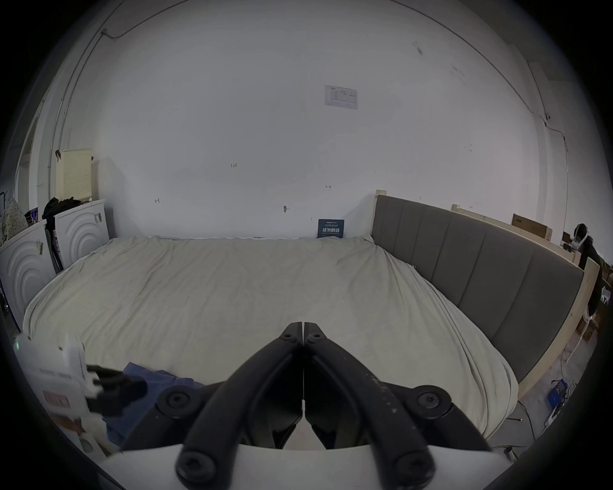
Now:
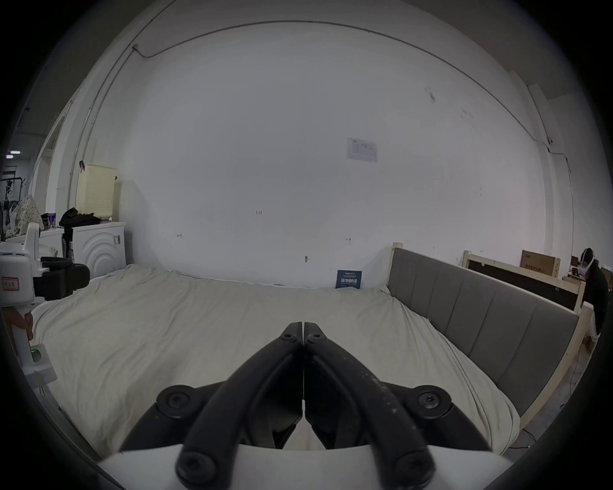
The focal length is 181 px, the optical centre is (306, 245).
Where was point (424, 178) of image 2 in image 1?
[408, 127]
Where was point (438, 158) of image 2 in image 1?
[425, 109]
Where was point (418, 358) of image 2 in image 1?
[402, 306]
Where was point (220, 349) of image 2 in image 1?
[190, 301]
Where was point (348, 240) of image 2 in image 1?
[328, 187]
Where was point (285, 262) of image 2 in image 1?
[263, 214]
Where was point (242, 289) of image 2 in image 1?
[220, 244]
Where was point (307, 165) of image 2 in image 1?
[282, 113]
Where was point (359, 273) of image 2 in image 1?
[342, 222]
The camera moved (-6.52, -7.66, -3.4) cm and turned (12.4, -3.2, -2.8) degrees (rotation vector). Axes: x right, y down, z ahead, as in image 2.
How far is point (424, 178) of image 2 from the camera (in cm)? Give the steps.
In image 1: (408, 127)
Lens distortion: too large to triangulate
Depth ≈ 115.7 cm
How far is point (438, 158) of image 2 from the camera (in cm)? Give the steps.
In image 1: (425, 109)
Lens distortion: too large to triangulate
Depth ≈ 113.3 cm
